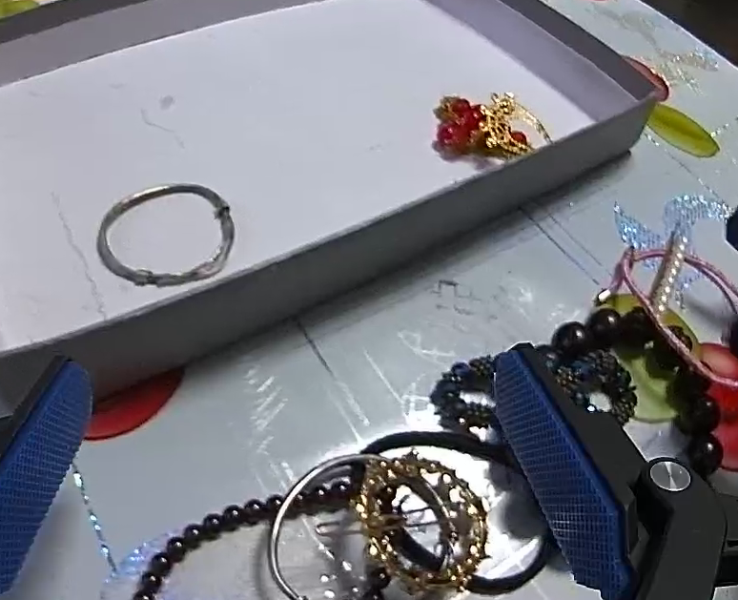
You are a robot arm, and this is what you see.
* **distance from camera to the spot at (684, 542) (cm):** 6.7
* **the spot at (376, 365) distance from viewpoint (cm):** 17.9
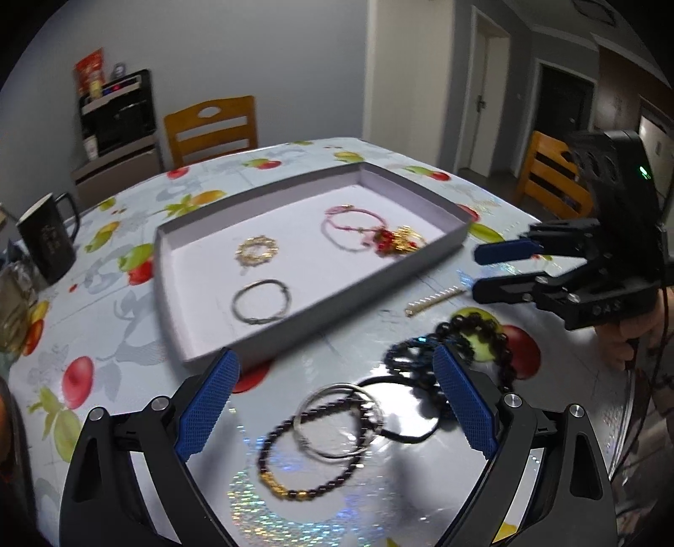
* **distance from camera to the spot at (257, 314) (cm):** 19.2
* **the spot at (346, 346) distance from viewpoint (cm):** 17.7
